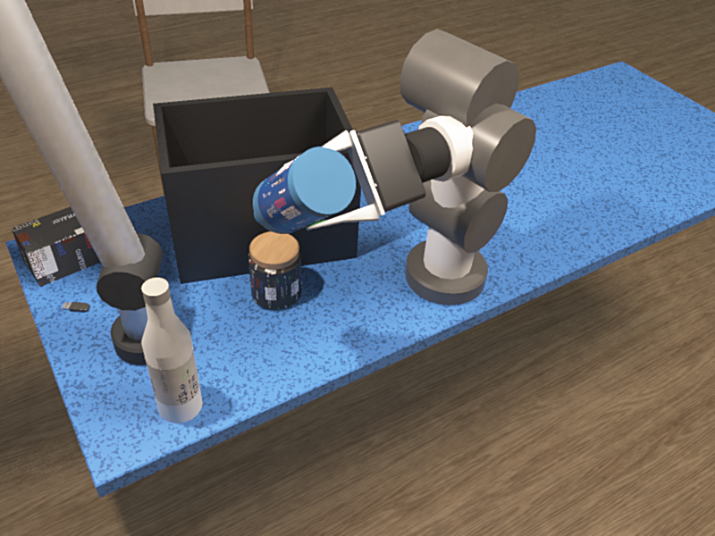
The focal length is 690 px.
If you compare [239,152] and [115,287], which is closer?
[115,287]

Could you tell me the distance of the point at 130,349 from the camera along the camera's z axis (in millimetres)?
990

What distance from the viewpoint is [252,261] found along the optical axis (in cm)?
105.8

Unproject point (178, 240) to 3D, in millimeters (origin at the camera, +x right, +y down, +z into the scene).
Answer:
(-278, -42, 1076)

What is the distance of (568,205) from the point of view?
1345 millimetres

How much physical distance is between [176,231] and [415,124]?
67.4 centimetres

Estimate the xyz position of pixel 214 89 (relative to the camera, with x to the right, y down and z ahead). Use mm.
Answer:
(-517, -643, 2504)

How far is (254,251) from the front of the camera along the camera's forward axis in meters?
1.05

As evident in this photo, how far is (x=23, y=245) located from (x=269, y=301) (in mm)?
392

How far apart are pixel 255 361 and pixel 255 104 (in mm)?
435

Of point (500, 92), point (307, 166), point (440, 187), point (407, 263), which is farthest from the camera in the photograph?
point (407, 263)

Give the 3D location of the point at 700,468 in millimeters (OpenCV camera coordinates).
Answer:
(977, 572, 1978)

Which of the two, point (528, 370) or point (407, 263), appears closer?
point (407, 263)

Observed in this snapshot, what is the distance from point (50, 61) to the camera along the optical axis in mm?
736

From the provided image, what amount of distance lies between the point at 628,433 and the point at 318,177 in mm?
1699

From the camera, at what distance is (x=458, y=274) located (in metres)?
1.12

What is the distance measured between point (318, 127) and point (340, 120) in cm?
11.4

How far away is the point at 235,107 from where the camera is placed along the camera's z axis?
1158mm

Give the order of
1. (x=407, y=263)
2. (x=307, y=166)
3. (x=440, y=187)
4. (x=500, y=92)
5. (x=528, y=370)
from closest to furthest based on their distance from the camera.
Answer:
(x=307, y=166) → (x=500, y=92) → (x=440, y=187) → (x=407, y=263) → (x=528, y=370)

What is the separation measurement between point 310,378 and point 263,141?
44.5cm

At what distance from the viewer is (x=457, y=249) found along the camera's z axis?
1.08 m

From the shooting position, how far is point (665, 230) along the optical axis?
1.30m

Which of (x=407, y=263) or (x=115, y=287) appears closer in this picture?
(x=115, y=287)
